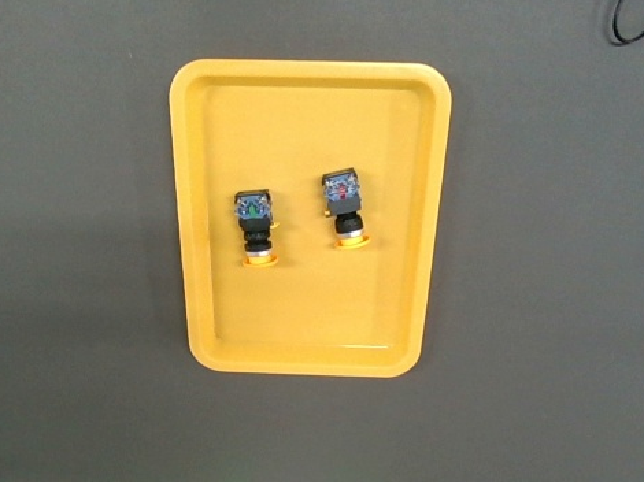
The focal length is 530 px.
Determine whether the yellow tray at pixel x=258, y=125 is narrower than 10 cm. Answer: No.
